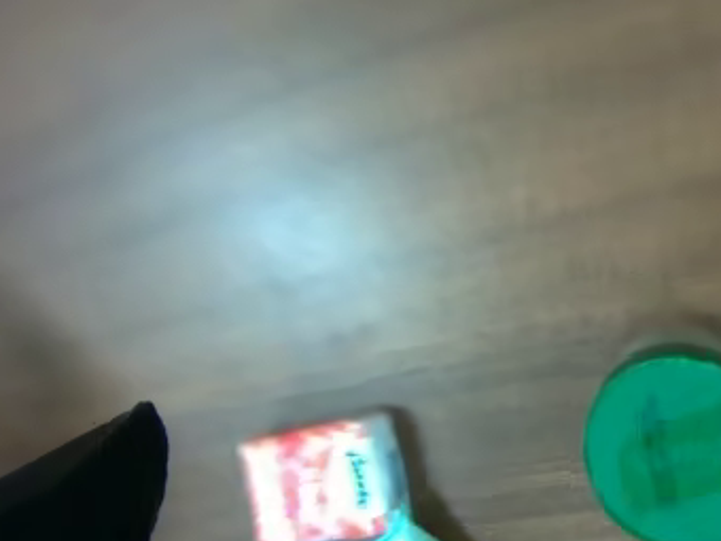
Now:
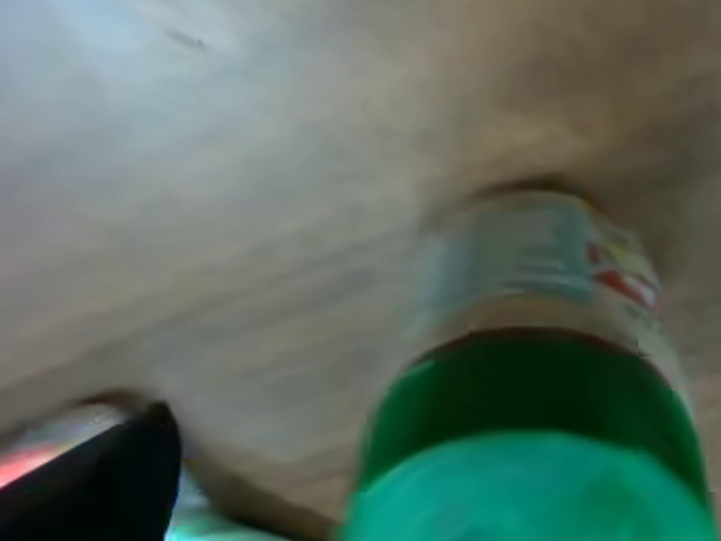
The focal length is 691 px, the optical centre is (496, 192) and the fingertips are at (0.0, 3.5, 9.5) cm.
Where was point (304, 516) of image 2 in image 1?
out of view
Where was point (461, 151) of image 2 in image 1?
[662, 294]
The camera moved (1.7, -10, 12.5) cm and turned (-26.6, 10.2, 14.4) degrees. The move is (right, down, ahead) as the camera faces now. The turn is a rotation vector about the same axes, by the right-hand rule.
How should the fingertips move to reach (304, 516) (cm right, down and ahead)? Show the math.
Same point in image 1: out of view, so can't triangulate
Depth by eye ≈ 24.2 cm
Right of the camera = (x - centre x) × depth / focal length = (304 - 496) × 24.2 / 691 = -6.7 cm
Down from the camera = (y - centre y) × depth / focal length = (516 - 192) × 24.2 / 691 = 11.3 cm
From the fingertips = (right, down, depth) - fingertips = (-6.7, 11.3, 24.2) - (0.0, 3.5, 9.5) = (-6.7, 7.8, 14.7) cm
Would closing now pinch that exact spot? no
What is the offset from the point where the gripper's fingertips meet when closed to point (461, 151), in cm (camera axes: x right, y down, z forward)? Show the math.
Same point in image 1: (662, 294)
Lens distortion: small
Without the rotation = (662, 294) rotated by (26.6, -10.2, -14.4) degrees = (519, -62)
Disparity in y = -62 - 151 = -213 px
Pixels from centre = -62 - 192 = -254 px
Depth = (focal length × move down - pixels from centre × move ahead) / disparity = (691 × (-10) - (-254) × 12.5) / (-213) = (-6910 - (-3175)) / (-213) = -3735 / (-213) = 17.5 cm
Right of the camera = (x - centre x) × depth / focal length = (461 - 496) × 17.5 / 691 = -0.9 cm
Down from the camera = (y - centre y) × depth / focal length = (151 - 192) × 17.5 / 691 = -1.0 cm
From the fingertips = (right, down, depth) - fingertips = (-0.9, -1.0, 17.5) - (0.0, 3.5, 9.5) = (-0.9, -4.5, 8.0) cm
Would closing now pinch that exact spot? no
